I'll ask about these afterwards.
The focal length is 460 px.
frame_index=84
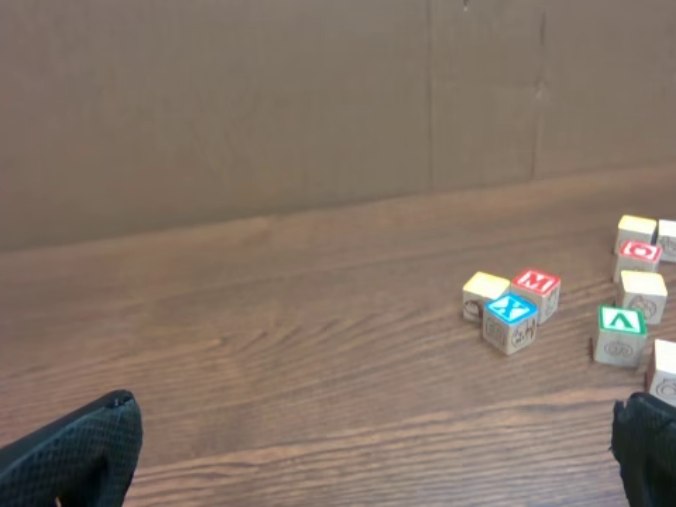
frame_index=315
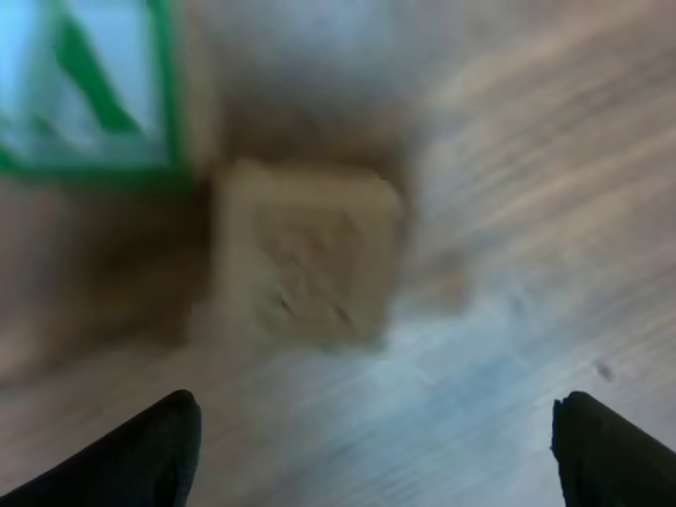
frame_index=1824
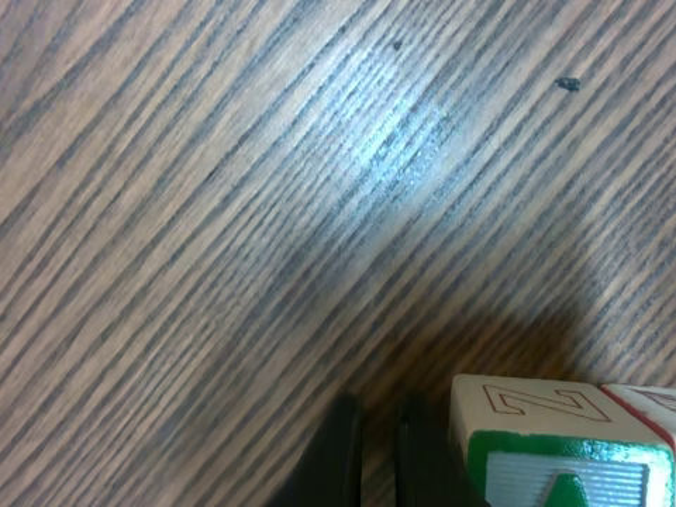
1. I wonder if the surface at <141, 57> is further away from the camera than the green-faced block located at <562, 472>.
yes
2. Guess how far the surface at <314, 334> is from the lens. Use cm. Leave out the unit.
10.0
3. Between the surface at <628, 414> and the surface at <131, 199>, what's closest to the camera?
surface at <628, 414>
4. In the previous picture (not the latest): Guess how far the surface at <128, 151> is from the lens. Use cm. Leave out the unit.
7.5
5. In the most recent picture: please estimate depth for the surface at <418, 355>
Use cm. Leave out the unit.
9.6
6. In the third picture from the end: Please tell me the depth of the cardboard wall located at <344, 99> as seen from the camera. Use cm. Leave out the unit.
56.6
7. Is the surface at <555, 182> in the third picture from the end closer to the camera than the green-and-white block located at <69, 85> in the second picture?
no
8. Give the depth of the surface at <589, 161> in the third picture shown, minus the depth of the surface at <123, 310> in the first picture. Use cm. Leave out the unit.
-37.5
